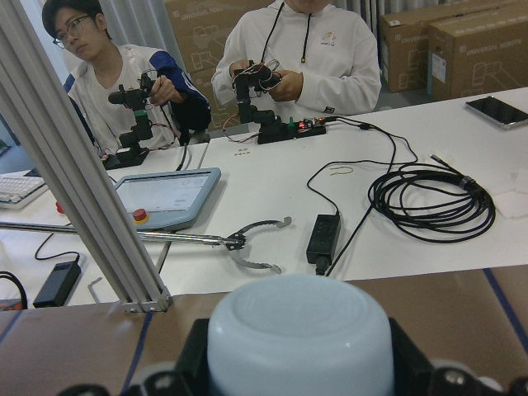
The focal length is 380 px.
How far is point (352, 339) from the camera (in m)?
0.109
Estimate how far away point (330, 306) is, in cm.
12.5
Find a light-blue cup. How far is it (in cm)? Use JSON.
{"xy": [290, 334], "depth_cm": 11.0}
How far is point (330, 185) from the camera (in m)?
0.876
